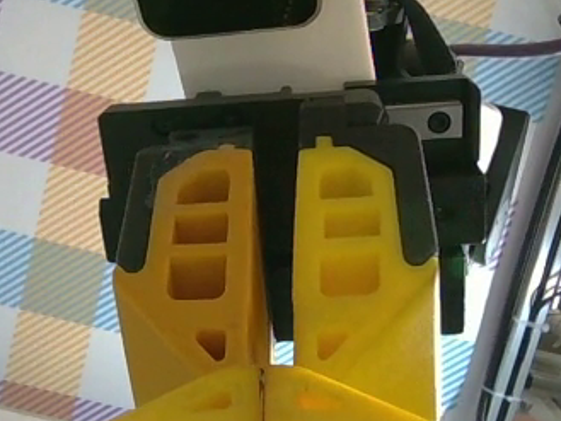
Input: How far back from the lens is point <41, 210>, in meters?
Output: Its depth is about 0.757 m.
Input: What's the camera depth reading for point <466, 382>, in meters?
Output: About 0.810 m from the camera.
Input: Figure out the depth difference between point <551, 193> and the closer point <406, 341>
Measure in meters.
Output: About 0.631 m.
